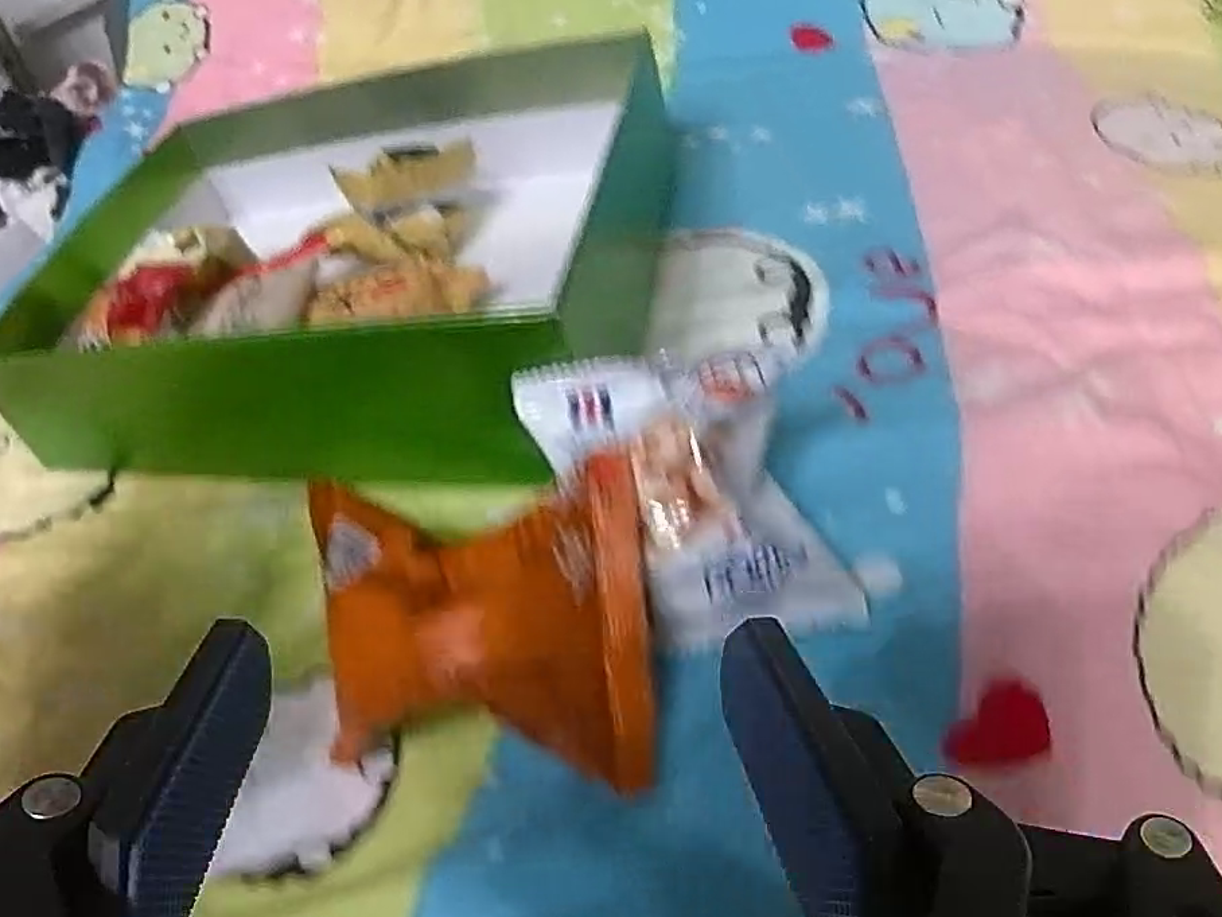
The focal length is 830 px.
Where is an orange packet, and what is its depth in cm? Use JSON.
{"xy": [524, 621], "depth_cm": 17.0}
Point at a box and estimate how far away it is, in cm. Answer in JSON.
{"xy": [412, 401], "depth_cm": 24.2}
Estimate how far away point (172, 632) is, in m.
0.260
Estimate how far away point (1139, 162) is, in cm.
28.1
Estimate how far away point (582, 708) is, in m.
0.174
